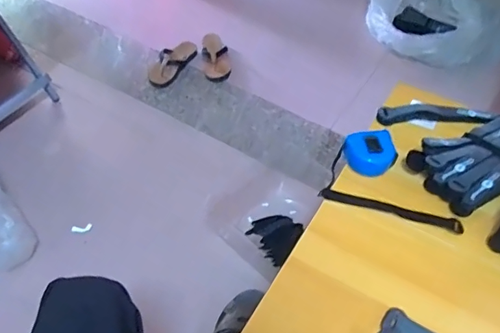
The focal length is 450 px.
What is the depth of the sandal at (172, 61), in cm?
156.4
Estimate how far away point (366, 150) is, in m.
0.652
